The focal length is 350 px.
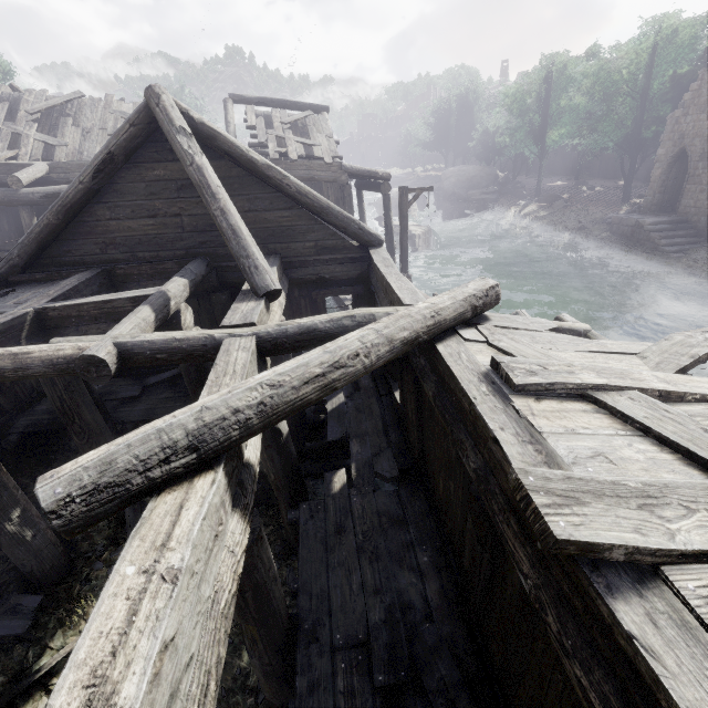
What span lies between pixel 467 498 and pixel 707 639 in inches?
94.9

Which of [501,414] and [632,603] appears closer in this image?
[632,603]

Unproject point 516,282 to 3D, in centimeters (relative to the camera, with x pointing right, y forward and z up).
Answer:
(1000, 2184, 440)

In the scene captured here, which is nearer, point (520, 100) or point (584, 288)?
point (584, 288)

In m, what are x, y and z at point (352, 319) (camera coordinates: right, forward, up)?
(-0.02, 4.61, 0.45)

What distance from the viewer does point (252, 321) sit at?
489 centimetres

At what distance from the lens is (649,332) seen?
50.3 ft

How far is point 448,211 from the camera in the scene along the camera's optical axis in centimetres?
4266

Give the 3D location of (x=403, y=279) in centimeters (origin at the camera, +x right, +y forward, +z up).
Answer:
(90, 648, 137)

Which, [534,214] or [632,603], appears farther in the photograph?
[534,214]

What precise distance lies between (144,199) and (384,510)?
796cm

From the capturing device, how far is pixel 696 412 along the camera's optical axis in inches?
125

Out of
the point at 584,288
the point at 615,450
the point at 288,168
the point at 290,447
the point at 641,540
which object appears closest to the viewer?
the point at 641,540

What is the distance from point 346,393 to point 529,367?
574cm

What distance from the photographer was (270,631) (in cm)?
364

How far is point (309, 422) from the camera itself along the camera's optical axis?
10031mm

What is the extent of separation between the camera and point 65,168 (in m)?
13.5

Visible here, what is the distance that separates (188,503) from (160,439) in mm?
466

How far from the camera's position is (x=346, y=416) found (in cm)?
791

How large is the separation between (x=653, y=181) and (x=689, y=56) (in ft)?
29.3

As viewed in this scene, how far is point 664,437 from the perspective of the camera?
2.71 metres

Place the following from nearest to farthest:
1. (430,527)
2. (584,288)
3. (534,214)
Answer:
(430,527)
(584,288)
(534,214)

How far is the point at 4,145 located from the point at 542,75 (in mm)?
38193
